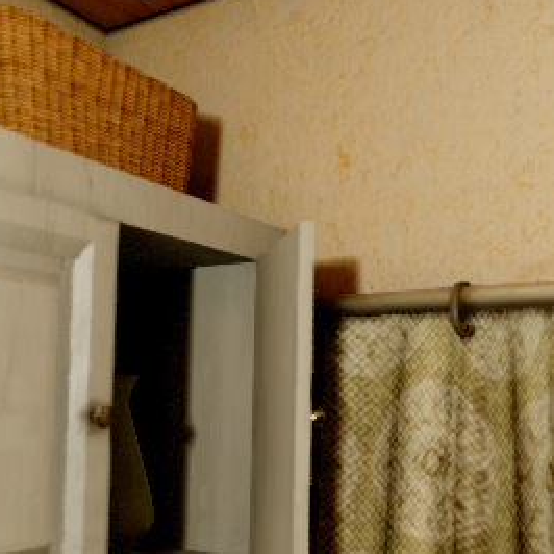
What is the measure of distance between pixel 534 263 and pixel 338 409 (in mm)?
332

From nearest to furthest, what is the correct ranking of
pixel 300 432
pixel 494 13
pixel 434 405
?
pixel 300 432 < pixel 434 405 < pixel 494 13

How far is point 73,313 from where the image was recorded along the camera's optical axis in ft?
2.56

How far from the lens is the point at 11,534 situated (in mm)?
679

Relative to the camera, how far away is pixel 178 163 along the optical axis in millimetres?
1074

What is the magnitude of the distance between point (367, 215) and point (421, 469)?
1.36 ft

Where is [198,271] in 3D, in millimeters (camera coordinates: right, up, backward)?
(-113, 1, -1108)

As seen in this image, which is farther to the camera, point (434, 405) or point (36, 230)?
point (434, 405)

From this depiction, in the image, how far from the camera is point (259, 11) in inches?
48.9

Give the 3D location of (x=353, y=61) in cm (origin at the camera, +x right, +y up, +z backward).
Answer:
(13, 34, -110)

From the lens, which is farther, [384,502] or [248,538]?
[248,538]

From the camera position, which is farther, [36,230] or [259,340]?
[259,340]

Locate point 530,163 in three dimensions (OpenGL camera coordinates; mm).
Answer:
(351, 154, -893)

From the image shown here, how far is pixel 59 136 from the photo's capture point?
92cm

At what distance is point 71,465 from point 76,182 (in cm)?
31

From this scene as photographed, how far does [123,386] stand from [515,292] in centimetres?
56

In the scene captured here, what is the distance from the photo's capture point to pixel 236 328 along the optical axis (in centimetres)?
104

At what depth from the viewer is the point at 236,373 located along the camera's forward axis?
3.38ft

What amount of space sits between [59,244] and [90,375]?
0.47 ft

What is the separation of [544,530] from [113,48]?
1.21 meters

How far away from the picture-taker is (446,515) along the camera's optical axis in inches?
30.6

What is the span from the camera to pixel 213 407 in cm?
105

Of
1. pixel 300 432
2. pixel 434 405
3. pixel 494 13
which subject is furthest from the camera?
pixel 494 13
